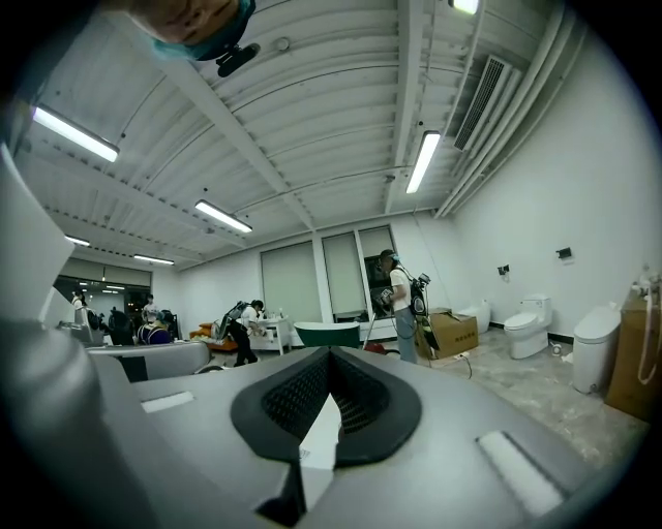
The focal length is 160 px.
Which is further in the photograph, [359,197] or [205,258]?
[205,258]

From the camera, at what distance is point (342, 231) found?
11.618ft

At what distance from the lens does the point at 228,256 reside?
399.0 centimetres

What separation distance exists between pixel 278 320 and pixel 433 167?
397.0cm

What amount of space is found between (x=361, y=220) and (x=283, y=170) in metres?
2.09

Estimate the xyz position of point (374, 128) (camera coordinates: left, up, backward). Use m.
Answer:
(-0.501, 1.558, -1.400)

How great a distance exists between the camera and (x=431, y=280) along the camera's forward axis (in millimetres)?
2824

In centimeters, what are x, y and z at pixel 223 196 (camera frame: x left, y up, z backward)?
(168.3, 108.8, -206.5)

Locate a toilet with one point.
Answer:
(531,324)

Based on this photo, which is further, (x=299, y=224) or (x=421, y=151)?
(x=299, y=224)

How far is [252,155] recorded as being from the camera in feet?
4.61

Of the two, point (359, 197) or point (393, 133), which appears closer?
point (393, 133)

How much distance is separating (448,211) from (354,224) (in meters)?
2.08

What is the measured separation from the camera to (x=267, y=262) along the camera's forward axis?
12.597ft

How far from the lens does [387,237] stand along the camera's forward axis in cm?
336.5

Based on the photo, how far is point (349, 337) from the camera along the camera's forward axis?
257.8 centimetres

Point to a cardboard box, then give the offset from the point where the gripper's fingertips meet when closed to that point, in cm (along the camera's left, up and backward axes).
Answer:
[451,334], offset (-161.3, -86.1, -157.0)

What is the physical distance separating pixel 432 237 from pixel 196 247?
5861 millimetres

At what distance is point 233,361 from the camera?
2.44m
